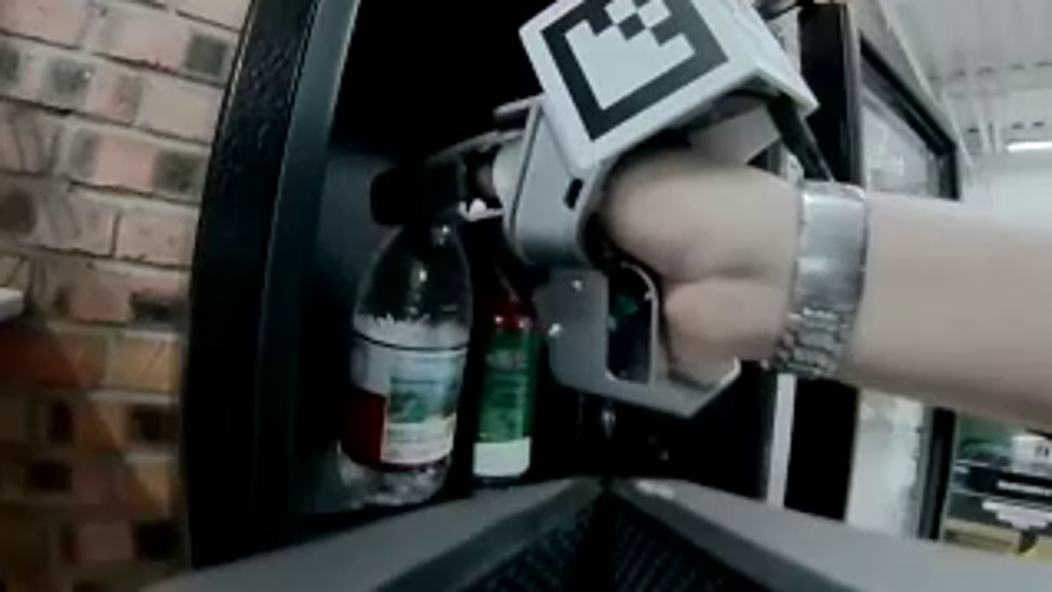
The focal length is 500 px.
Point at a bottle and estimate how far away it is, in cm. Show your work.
Location: (411, 352)
Edge pixels: (352, 357), (460, 368)
Span in the image = √((460 − 352)² + (368 − 357)²) = 109 px
Real span ≈ 5.7 cm
Distance = focal length × real span ÷ span in the image = 500 × 5.7 ÷ 109 = 26.1 cm
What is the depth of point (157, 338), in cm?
37.3
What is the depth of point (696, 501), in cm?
9.5
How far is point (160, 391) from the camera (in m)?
0.371
